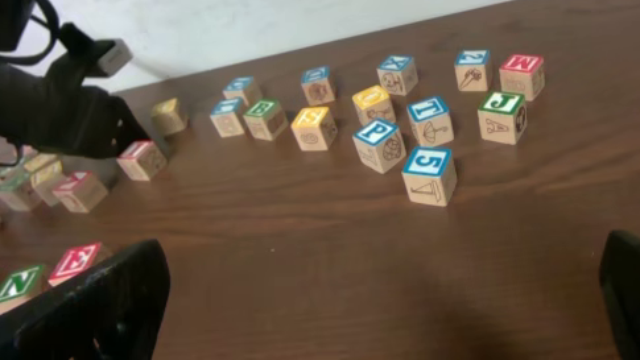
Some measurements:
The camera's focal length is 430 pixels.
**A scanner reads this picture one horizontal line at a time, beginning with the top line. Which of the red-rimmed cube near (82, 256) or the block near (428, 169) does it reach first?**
The block

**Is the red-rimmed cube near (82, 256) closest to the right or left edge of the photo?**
Left

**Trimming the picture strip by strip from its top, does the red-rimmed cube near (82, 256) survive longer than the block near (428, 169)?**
Yes

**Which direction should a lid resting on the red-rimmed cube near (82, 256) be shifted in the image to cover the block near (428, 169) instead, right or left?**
Right

